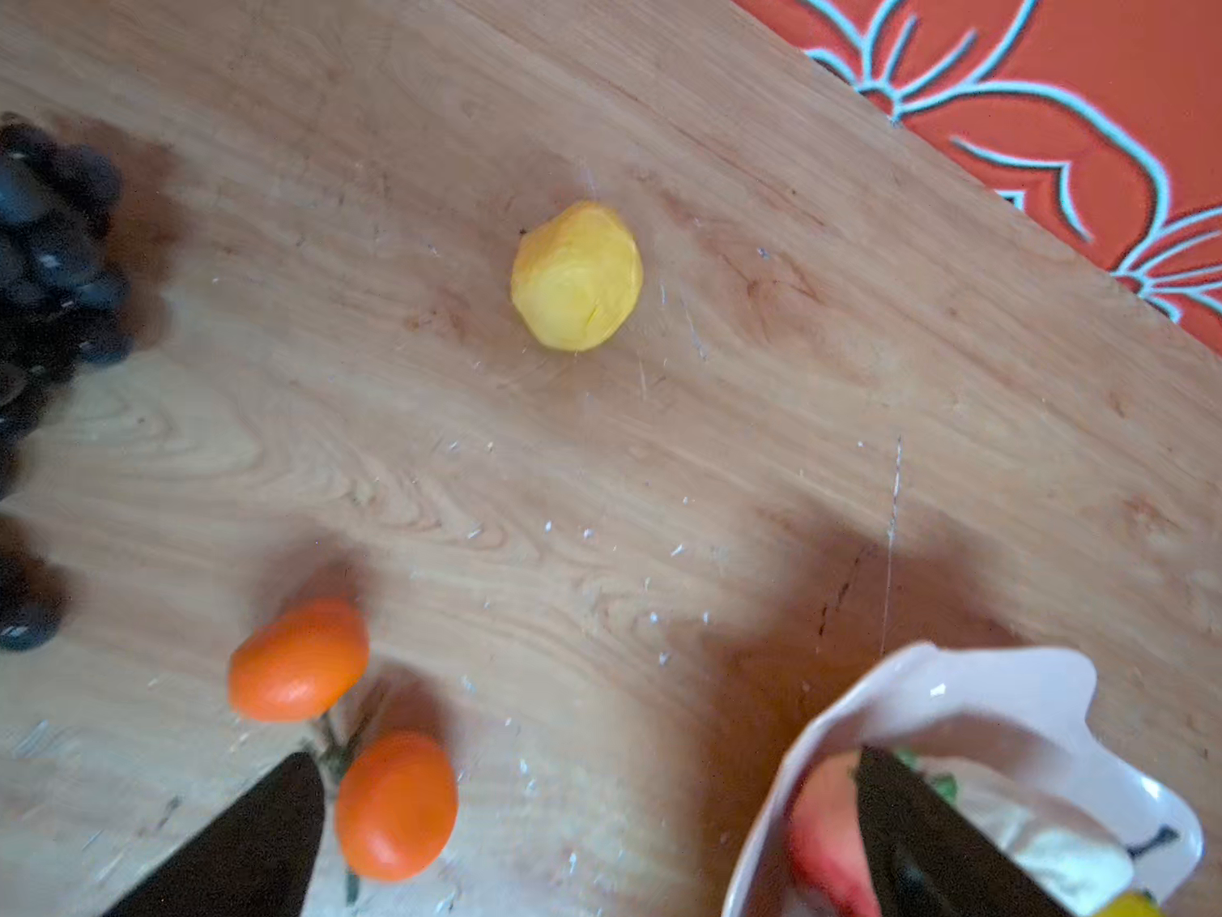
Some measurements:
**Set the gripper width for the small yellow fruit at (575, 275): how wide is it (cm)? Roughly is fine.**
Looks like 5 cm.

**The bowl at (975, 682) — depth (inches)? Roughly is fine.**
Around 10 in.

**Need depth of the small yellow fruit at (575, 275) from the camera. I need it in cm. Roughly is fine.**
The depth is 21 cm.

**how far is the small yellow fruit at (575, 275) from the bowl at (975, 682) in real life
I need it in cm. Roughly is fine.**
Best guess: 24 cm.

